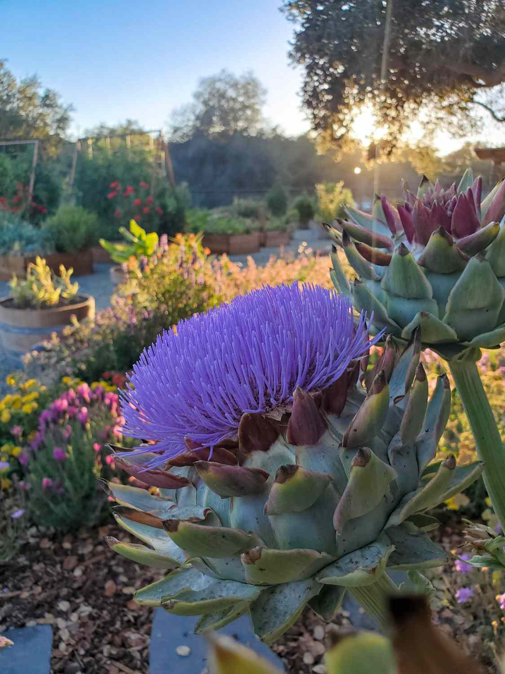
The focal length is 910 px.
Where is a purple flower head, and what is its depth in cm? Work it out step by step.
Location: (239, 365)
Edge pixels: (125, 417), (363, 314)
Apparent size = sqrt((363 - 125)^2 + (417 - 314)^2) = 259 px
Actual size ≈ 11.3 cm
Distance from the camera = focal length * actual size / apparent size = 910 * 11.3 / 259 = 39.7 cm
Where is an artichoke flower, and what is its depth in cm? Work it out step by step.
Location: (280, 461)
Edge pixels: (137, 601), (417, 331)
Apparent size = sqrt((417 - 137)^2 + (601 - 331)^2) = 389 px
Actual size ≈ 16.0 cm
Distance from the camera = focal length * actual size / apparent size = 910 * 16.0 / 389 = 37.4 cm
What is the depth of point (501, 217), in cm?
42.5
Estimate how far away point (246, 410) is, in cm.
38.2
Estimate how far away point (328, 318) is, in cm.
40.0
